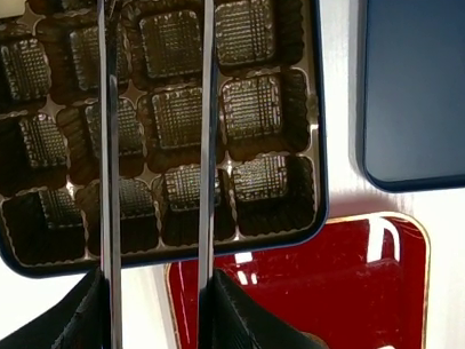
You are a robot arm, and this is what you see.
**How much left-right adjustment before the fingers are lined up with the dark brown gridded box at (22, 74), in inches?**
3.2 inches to the left or so.

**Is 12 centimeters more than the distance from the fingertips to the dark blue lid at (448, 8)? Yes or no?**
no

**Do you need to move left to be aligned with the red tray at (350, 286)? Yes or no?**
no

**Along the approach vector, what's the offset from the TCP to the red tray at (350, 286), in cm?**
Roughly 8.1 centimeters.

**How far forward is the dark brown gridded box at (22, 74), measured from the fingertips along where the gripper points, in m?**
About 0.159 meters along the axis.

